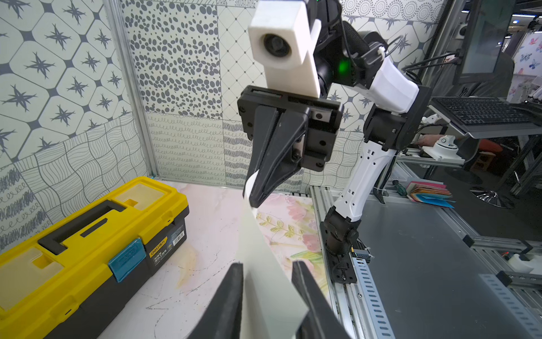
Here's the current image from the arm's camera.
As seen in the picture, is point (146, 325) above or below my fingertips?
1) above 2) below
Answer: 2
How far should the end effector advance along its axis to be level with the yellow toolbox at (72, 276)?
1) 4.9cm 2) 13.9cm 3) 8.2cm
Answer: 2
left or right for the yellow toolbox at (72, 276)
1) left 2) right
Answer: 1
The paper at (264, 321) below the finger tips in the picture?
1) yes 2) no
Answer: 1
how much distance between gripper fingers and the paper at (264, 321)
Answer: 2.1cm.
